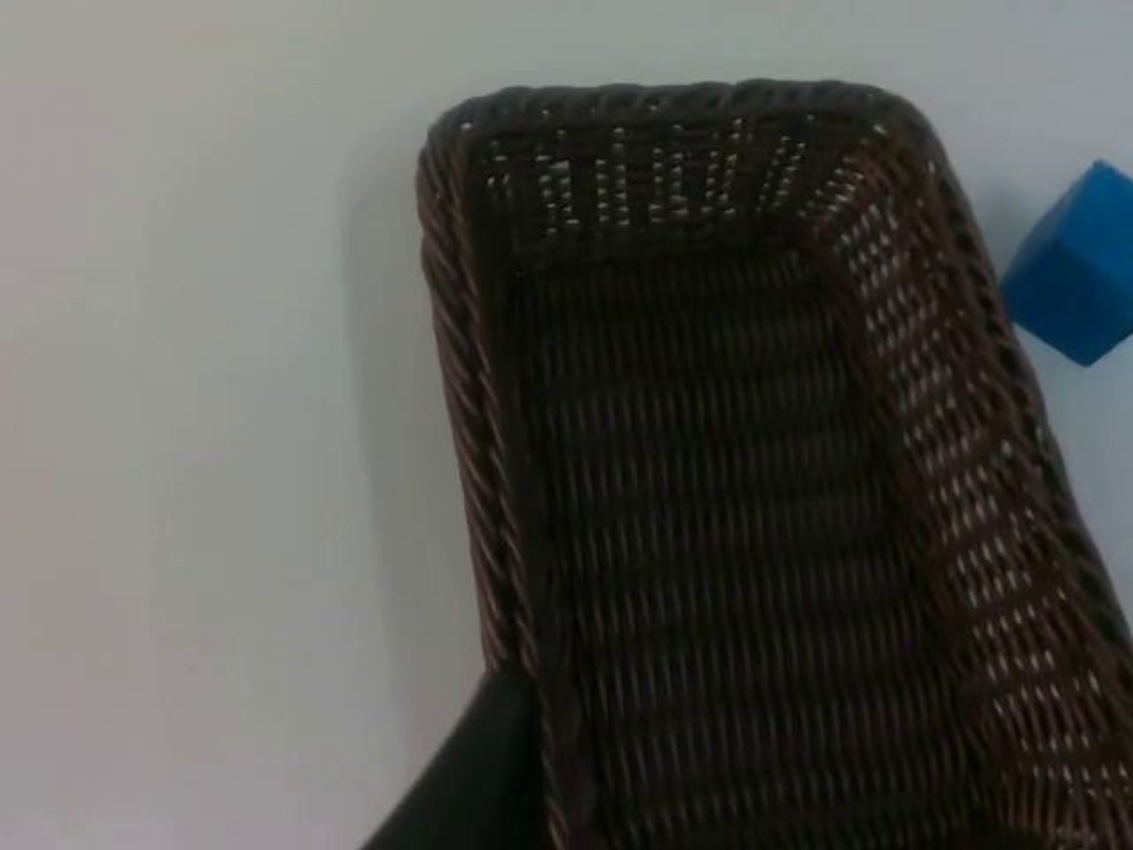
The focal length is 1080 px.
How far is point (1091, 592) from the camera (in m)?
0.335
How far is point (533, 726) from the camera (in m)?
0.138
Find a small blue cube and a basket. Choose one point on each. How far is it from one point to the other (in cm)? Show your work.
Small blue cube: at (1068, 284), depth: about 41.9 cm
Basket: at (792, 583), depth: about 38.5 cm
Offset across the image: about 15.7 cm
Depth offset = 41.9 - 38.5 = 3.4 cm
Straight-line distance = sqrt(offset across the image^2 + depth offset^2) = sqrt(15.7^2 + 3.4^2) = 16.1 cm
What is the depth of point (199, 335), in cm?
38.8
